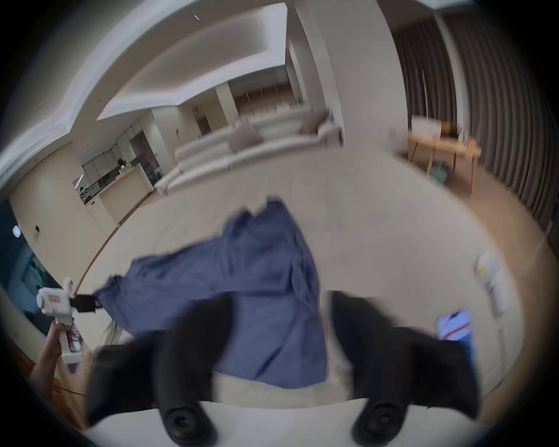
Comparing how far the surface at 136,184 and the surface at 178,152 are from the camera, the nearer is the surface at 178,152.
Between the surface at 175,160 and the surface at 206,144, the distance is 10.2 feet.
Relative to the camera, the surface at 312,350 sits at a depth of 0.6 feet.
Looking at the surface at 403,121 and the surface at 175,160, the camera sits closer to the surface at 403,121.
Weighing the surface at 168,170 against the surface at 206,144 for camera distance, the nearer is the surface at 206,144.
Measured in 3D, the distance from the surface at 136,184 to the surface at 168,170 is 4.3 feet.
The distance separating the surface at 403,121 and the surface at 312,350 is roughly 7.1 feet.
